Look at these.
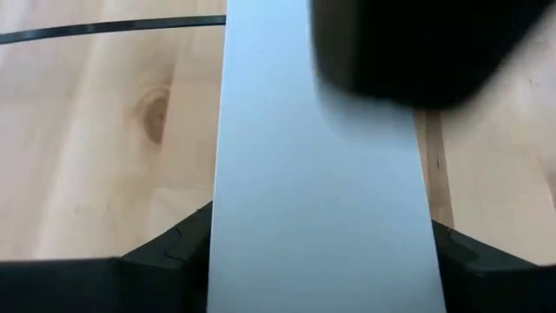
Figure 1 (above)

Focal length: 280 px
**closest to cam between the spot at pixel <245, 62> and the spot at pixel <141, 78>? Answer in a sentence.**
Of the spot at pixel <141, 78> and the spot at pixel <245, 62>, the one nearer the lens is the spot at pixel <245, 62>.

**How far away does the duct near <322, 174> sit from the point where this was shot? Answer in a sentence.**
The duct near <322, 174> sits 6.7cm from the camera.

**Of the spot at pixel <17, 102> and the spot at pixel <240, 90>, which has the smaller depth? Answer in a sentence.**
The spot at pixel <17, 102> and the spot at pixel <240, 90> differ in depth, and the closer of them is the spot at pixel <240, 90>.

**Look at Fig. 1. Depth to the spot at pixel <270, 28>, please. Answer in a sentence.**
The spot at pixel <270, 28> sits 8.0cm from the camera.

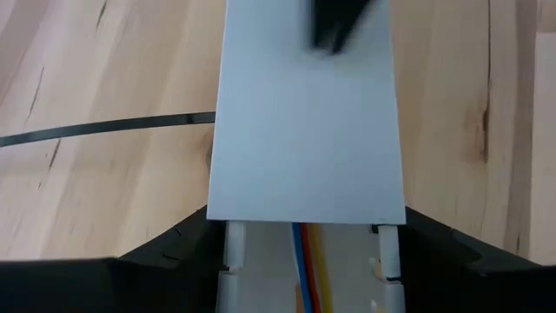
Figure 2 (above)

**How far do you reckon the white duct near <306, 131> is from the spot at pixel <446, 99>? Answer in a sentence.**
The 3D distance between the white duct near <306, 131> and the spot at pixel <446, 99> comes to 8.9cm.

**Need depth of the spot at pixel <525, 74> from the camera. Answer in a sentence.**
The camera sees the spot at pixel <525, 74> at a depth of 12.8cm.

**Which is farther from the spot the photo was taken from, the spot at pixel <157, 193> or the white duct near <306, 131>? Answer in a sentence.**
Of the spot at pixel <157, 193> and the white duct near <306, 131>, the one with the larger depth is the spot at pixel <157, 193>.

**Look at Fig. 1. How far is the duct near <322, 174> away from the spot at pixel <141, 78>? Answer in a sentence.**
The estimated distance from the spot at pixel <141, 78> to the duct near <322, 174> is 12.3cm.

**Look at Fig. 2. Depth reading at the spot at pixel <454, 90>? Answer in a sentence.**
Measured from the camera, the spot at pixel <454, 90> is 13.2cm away.

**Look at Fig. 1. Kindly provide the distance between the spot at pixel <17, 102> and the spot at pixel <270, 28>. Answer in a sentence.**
The direct distance between the spot at pixel <17, 102> and the spot at pixel <270, 28> works out to 14.6cm.

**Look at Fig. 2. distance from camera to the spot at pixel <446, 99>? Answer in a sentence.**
Looking through the camera, the spot at pixel <446, 99> is about 13.1cm away.

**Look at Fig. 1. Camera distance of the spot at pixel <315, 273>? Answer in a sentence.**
Relative to the camera, the spot at pixel <315, 273> sits at a depth of 6.2cm.

